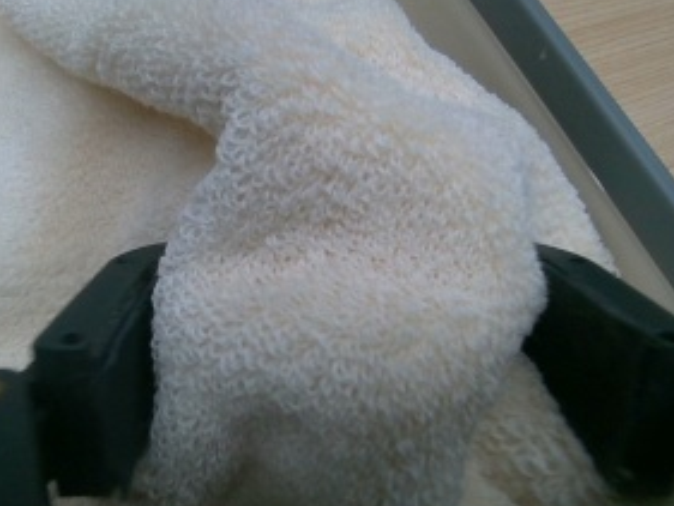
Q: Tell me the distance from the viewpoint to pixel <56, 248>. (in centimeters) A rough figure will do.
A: It's about 11 centimeters away.
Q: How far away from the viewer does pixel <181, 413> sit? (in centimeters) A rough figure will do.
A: About 8 centimeters from the camera.
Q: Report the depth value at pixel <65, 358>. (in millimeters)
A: The depth is 63 millimeters.
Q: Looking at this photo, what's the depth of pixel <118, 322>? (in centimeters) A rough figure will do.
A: The camera is 7 centimeters from pixel <118, 322>.
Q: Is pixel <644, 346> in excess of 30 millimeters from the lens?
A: Yes.
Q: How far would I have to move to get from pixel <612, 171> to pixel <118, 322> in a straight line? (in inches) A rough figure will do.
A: 4 inches or so.
